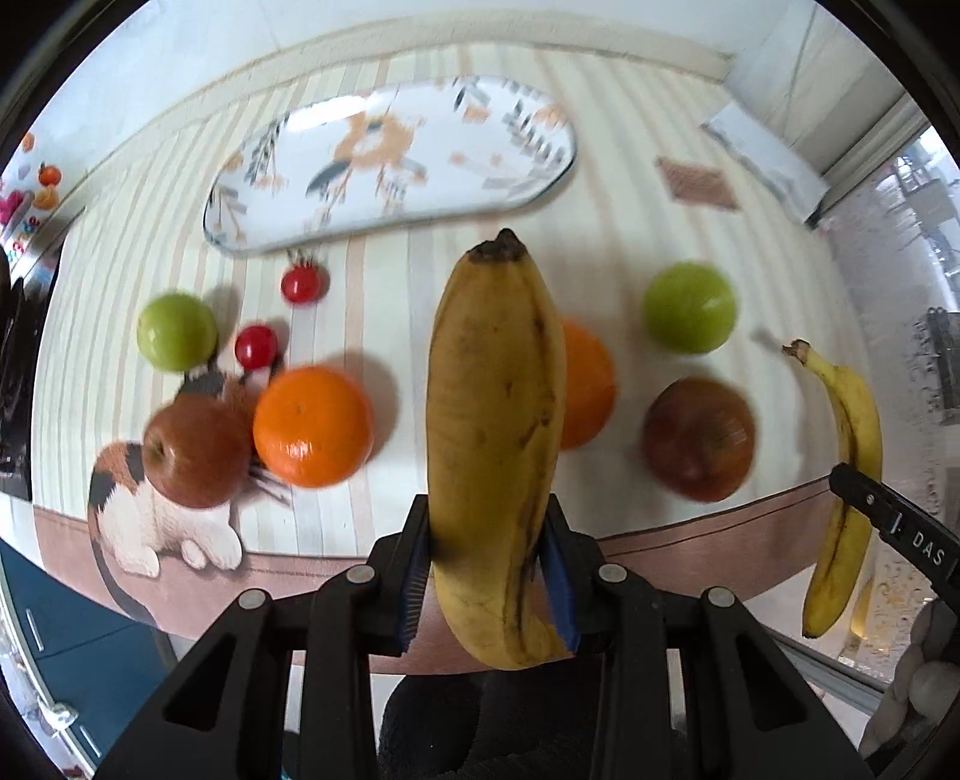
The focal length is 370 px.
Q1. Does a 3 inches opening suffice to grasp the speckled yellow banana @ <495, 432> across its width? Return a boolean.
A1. True

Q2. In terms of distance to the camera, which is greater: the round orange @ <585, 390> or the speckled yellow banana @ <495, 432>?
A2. The round orange, by depth.

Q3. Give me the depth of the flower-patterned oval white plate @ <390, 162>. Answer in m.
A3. I'd say 0.219 meters.

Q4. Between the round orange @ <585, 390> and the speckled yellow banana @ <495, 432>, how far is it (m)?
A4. 0.089 meters or so.

